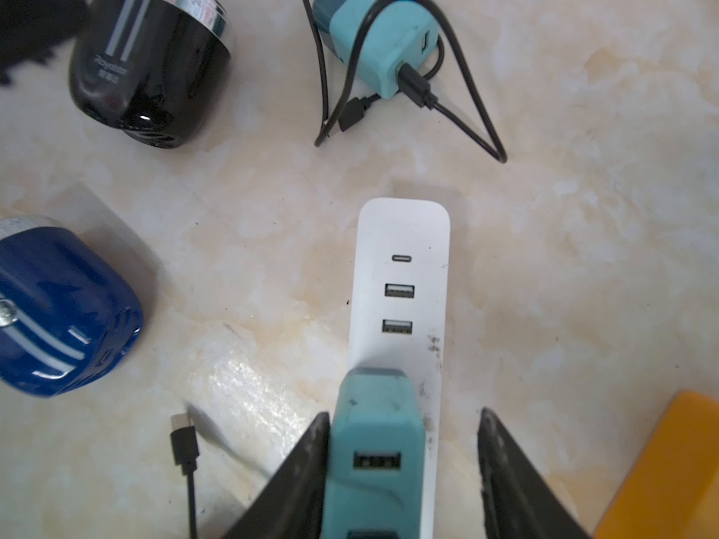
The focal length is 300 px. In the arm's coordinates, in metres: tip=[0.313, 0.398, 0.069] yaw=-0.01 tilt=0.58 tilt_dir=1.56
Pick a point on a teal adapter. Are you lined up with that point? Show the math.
Teal adapter: pixel (356, 495)
Going straight down, the gripper lands at: (406, 432)
Error right in the picture ≈ -0.012 m
Error up in the picture ≈ -0.006 m
Picture right, in the arm's axes = (cos(yaw), sin(yaw)) = (cos(-0.01), sin(-0.01)) = (1.000, -0.010)
Picture up, in the arm's axes = (-sin(yaw), cos(yaw)) = (0.010, 1.000)
Move = error right × picture right + error up × picture up = -0.012 × (1.000, -0.010) + (-0.006) × (0.010, 1.000) = (-0.012, -0.006) m
New position = tip + move = (0.313, 0.398) + (-0.012, -0.006) = (0.301, 0.392) m
Length of the move = √((-0.012)² + (-0.006)²) = 0.013 m
Lined up (within 0.02 m)? 0.013 < 0.02, so yes
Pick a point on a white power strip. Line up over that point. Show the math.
White power strip: pixel (404, 228)
Going straight down, the gripper lands at: (406, 432)
Error right in the picture ≈ -0.001 m
Error up in the picture ≈ 0.067 m
Picture right, in the arm's axes = (cos(yaw), sin(yaw)) = (cos(-0.01), sin(-0.01)) = (1.000, -0.010)
Picture up, in the arm's axes = (-sin(yaw), cos(yaw)) = (0.010, 1.000)
Move = error right × picture right + error up × picture up = -0.001 × (1.000, -0.010) + 0.067 × (0.010, 1.000) = (0.000, 0.067) m
New position = tip + move = (0.313, 0.398) + (0.000, 0.067) = (0.313, 0.465) m
Length of the move = √(0.000² + 0.067²) = 0.067 m
Already lined up (within 0.02 m)? 0.067 ≥ 0.02, so no
